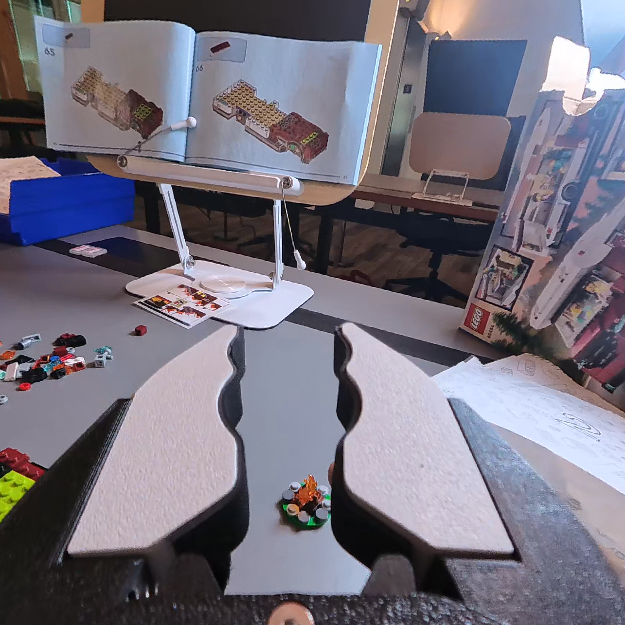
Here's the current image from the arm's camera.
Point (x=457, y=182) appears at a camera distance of 1901 millimeters.
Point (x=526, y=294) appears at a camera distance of 446 millimeters.
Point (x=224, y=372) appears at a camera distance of 100 millimeters.
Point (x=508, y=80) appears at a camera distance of 1433 millimeters.
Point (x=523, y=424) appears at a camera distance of 262 millimeters.
